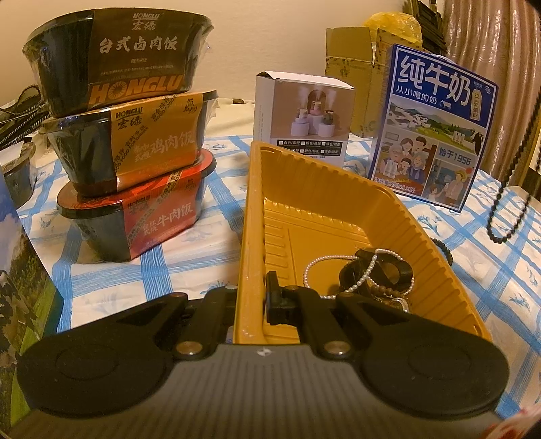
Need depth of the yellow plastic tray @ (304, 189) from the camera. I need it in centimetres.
That's 31.9cm.
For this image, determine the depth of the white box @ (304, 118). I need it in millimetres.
Around 347mm.
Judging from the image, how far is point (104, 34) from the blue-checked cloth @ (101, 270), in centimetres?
The distance is about 23.3cm.
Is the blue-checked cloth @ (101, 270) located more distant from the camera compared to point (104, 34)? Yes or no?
Yes.
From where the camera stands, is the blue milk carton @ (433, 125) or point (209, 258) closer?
Point (209, 258) is closer.
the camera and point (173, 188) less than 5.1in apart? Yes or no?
No.
